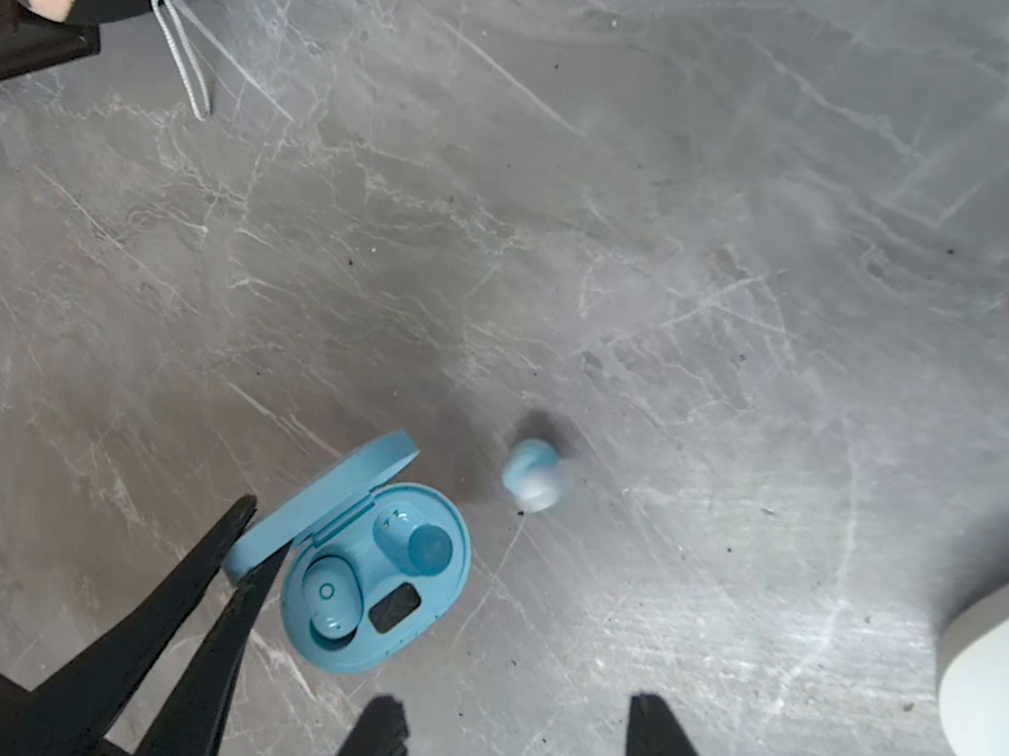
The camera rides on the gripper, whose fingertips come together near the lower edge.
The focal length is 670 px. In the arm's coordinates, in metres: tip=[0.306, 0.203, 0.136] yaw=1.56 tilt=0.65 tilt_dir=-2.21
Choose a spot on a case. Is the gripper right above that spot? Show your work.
Case: at (378, 586)
Going straight down, the gripper lands at: (722, 487)
Error right in the image ≈ -0.087 m
Error up in the image ≈ -0.028 m
Image right, in the arm's axes = (cos(yaw), sin(yaw)) = (cos(1.56), sin(1.56)) = (0.011, 1.000)
Image up, in the arm's axes = (-sin(yaw), cos(yaw)) = (-1.000, 0.011)
Move = error right * image right + error up * image up = -0.087 * (0.011, 1.000) + (-0.028) * (-1.000, 0.011) = (0.027, -0.087) m
Target = tip + move = (0.306, 0.203) + (0.027, -0.087) = (0.333, 0.116) m
Distance to move = sqrt(0.027^2 + (-0.087)^2) = 0.091 m
Lined up (within 0.02 m)? 0.091 >= 0.02, so no
